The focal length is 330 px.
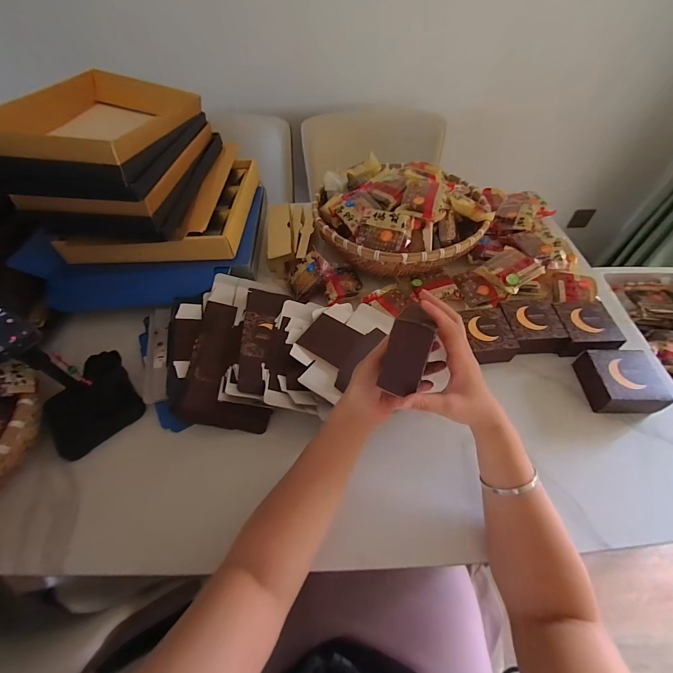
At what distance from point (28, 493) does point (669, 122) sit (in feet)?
6.721

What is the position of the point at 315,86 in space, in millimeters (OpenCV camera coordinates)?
(-83, -969, 1246)

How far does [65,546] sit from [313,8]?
5.323 feet

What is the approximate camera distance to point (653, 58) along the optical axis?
3.711 ft

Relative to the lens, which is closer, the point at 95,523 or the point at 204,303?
the point at 95,523

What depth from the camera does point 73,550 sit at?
17.29 inches

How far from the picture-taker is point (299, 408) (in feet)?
1.572

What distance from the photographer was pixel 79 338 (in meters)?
0.658

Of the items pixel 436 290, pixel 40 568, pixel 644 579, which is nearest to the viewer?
pixel 40 568

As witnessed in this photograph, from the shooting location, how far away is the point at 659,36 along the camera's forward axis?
3.585ft

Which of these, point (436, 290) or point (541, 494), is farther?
point (436, 290)

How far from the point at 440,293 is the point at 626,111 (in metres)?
1.334

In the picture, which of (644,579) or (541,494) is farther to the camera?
(644,579)

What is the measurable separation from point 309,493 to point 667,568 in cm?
117.5

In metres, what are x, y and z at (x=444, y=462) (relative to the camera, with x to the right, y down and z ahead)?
(0.156, 0.180, 0.484)

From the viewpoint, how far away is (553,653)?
31.3 centimetres

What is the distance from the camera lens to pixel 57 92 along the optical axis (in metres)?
0.589

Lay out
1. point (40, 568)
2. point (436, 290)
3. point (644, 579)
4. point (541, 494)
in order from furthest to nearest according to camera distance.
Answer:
point (644, 579) → point (436, 290) → point (40, 568) → point (541, 494)

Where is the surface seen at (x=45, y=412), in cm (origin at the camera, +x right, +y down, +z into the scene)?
(-44.6, 11.5, 50.9)

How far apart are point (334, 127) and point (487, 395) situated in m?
1.280

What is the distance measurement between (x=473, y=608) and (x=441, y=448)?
12.50 inches

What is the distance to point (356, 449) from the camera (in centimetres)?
42.4

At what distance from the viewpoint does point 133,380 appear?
0.563 meters
